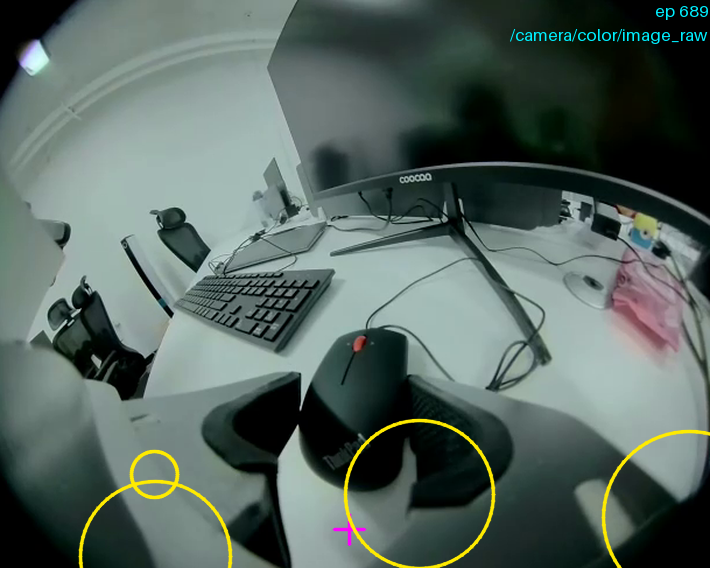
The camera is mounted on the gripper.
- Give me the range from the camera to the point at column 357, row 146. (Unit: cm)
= 21.0
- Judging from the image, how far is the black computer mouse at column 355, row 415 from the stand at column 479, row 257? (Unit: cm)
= 19.7
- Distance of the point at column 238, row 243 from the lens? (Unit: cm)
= 88.8
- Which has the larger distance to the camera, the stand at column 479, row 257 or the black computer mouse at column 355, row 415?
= stand
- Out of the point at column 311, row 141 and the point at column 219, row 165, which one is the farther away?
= point at column 219, row 165
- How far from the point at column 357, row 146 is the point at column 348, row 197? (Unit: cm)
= 34.5
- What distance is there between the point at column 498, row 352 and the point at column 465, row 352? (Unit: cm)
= 2.5
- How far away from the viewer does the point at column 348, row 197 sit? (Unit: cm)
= 54.2
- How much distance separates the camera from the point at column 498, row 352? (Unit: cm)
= 10.4
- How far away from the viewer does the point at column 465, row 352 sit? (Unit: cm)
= 11.4
